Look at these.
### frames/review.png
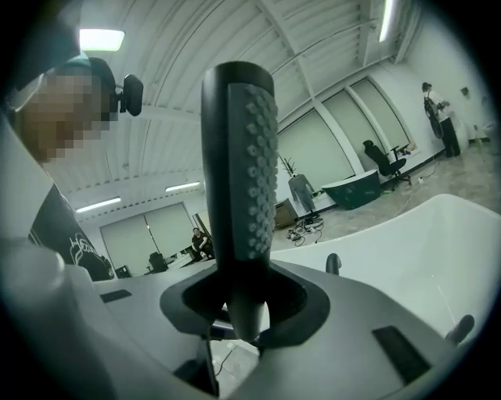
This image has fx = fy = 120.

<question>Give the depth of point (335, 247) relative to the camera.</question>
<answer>roughly 2.0 feet</answer>
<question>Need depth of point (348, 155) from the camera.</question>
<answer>roughly 7.1 feet</answer>
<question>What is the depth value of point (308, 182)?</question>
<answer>roughly 8.7 feet</answer>
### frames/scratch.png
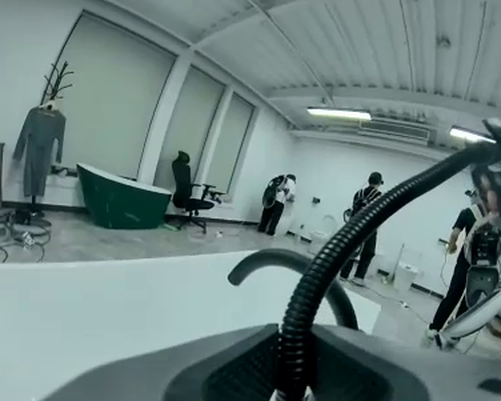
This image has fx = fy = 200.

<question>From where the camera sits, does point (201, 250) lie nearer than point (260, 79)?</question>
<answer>yes</answer>
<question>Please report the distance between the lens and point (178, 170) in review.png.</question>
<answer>roughly 9.9 feet</answer>
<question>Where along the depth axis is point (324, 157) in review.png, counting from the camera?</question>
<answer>roughly 8.4 feet</answer>
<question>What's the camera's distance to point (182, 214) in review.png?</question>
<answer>roughly 14.8 feet</answer>
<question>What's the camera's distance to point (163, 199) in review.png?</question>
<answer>roughly 13.4 feet</answer>
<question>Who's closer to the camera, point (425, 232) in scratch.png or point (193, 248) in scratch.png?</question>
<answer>point (193, 248) in scratch.png</answer>
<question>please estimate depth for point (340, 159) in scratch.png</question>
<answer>roughly 13.3 feet</answer>
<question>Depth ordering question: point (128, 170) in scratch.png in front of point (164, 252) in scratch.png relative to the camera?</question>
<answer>no</answer>
